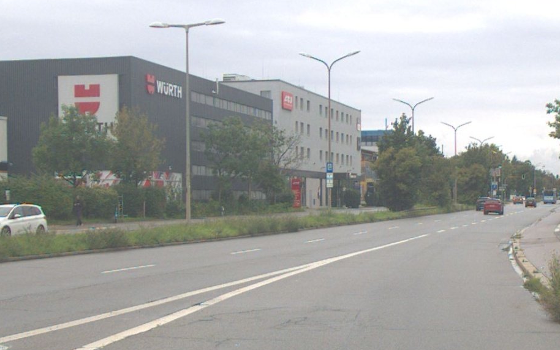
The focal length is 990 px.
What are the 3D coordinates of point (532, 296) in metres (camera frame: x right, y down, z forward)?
(4.56, 2.10, 17.51)

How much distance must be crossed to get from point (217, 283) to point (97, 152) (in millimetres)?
49618

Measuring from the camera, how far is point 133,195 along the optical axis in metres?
74.5

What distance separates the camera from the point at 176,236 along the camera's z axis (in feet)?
120

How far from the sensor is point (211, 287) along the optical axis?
18937 mm

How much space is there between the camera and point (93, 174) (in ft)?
225

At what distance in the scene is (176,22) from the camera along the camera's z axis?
41.5 metres

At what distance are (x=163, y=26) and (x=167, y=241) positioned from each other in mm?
10220

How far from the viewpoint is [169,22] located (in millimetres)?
41848

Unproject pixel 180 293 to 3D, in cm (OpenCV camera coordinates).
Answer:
(-176, 201, 1776)

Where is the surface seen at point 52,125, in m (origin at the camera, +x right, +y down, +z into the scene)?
(-15.13, -3.08, 68.49)

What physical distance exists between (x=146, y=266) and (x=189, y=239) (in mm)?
12890

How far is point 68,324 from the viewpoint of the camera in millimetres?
13430

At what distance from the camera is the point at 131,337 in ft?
39.5

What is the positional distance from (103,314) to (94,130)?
54785 mm

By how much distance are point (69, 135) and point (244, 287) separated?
170 feet

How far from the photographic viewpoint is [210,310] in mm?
15079

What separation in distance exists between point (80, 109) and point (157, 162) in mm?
9348
